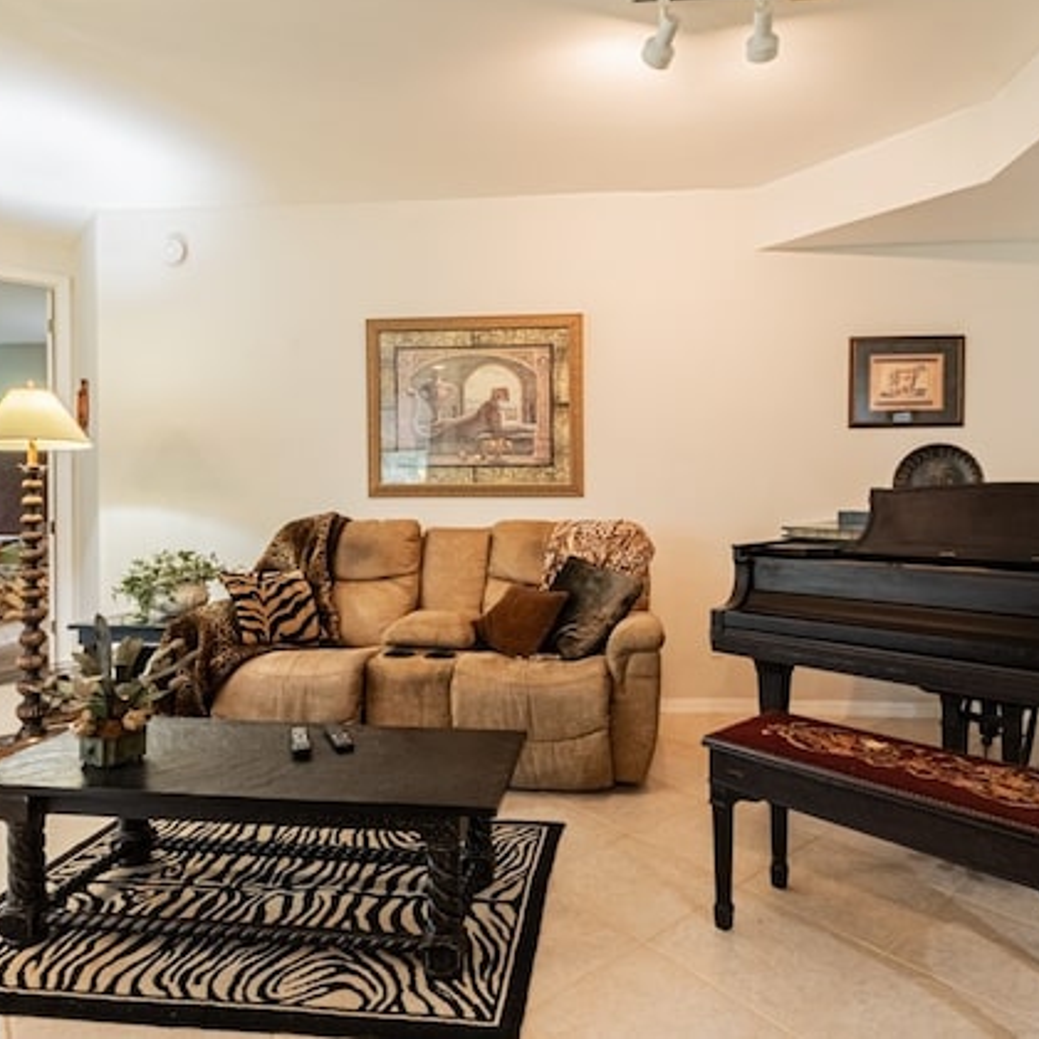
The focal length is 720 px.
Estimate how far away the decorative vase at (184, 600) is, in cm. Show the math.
Endpoints: (156, 608), (211, 585)
Actual size ≈ 27.7 cm
Size in the image = sqrt((211 - 156)^2 + (608 - 585)^2) = 60 px
Depth = focal length * actual size / size in the image = 720 * 27.7 / 60 = 332.4 cm
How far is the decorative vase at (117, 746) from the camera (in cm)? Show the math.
Endpoints: (78, 754), (146, 746)
Actual size ≈ 17.2 cm
Size in the image = sqrt((146 - 78)^2 + (754 - 746)^2) = 68 px
Depth = focal length * actual size / size in the image = 720 * 17.2 / 68 = 182.1 cm
